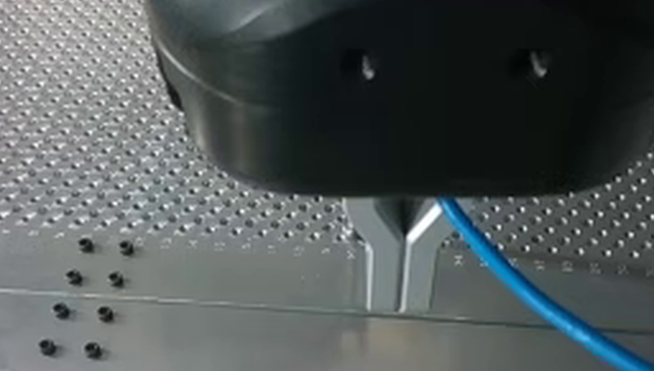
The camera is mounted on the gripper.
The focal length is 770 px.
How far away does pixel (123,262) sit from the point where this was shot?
56.9 centimetres
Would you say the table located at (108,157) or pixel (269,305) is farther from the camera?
the table located at (108,157)
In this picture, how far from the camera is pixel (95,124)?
67.8 centimetres
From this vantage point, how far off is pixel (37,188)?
62.4 centimetres
